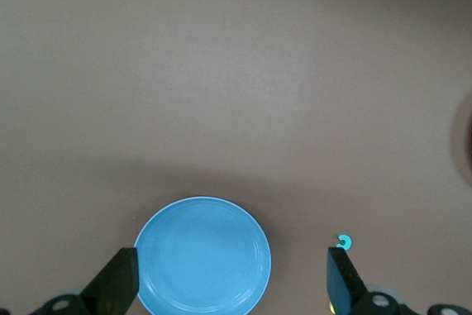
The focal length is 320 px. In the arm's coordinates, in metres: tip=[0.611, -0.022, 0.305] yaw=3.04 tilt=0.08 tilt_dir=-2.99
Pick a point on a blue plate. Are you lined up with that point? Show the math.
Blue plate: pixel (204, 254)
Going straight down, the gripper lands at: (231, 161)
Offset right in the picture ~ -0.042 m
Offset up in the picture ~ -0.138 m
Picture right, in the arm's axes = (cos(yaw), sin(yaw)) = (cos(3.04), sin(3.04)) = (-0.995, 0.101)
Picture up, in the arm's axes = (-sin(yaw), cos(yaw)) = (-0.101, -0.995)
Move = offset right * picture right + offset up * picture up = -0.042 * (-0.995, 0.101) + (-0.138) * (-0.101, -0.995) = (0.056, 0.133) m
New position = tip + move = (0.611, -0.022) + (0.056, 0.133) = (0.667, 0.111) m
Length of the move = sqrt(0.056**2 + 0.133**2) = 0.144 m
Lined up (within 0.02 m)? 0.144 >= 0.02, so no
